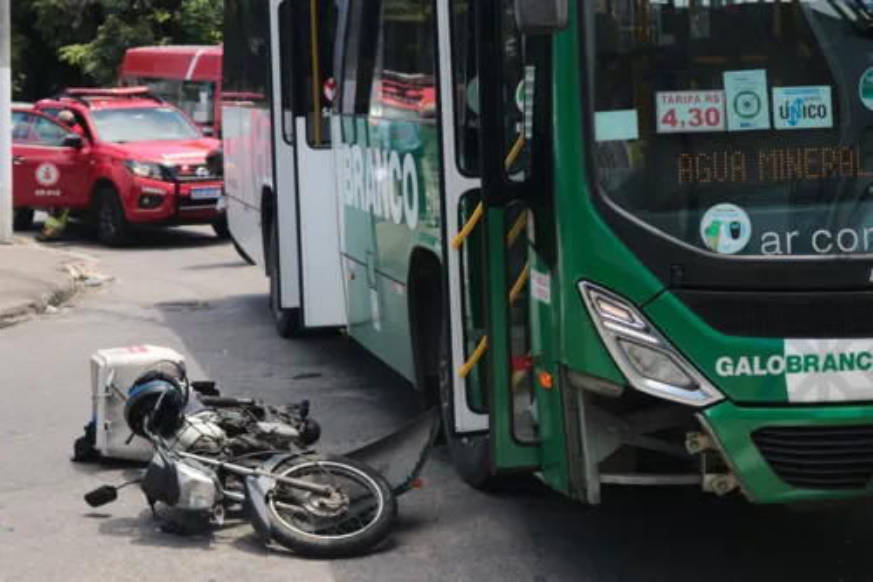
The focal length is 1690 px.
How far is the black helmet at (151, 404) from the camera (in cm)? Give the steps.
Edge pixels: (155, 370), (156, 435)
True size ≈ 28.6 cm
Size in the image = √((156 - 155)² + (435 - 370)²) = 65 px
Distance = focal length · true size / size in the image = 1690 · 28.6 / 65 = 743.6 cm
